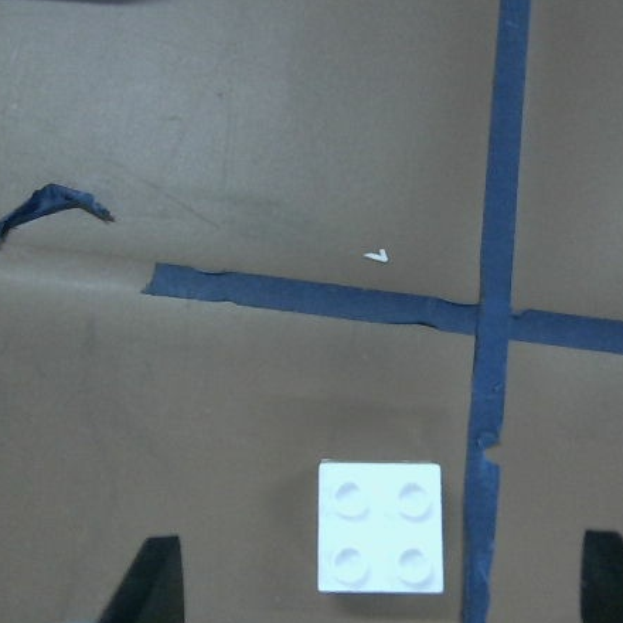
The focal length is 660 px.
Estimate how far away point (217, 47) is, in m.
0.21
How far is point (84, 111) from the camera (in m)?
0.21
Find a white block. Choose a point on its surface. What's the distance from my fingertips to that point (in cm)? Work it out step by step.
Where the fingertips would meet: at (378, 550), depth ≈ 16.0 cm
White block: at (378, 510), depth ≈ 16.7 cm
Forward = object depth − fingertip depth = 16.7 − 16.0 = 0.7 cm
Right of the fingertips ≈ 0.1 cm
Down from the fingertips ≈ -0.7 cm
Distance = √(forward² + right² + down²) = √(0.7² + 0.1² + (-0.7)²) = 1.0 cm
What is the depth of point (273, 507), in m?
0.19
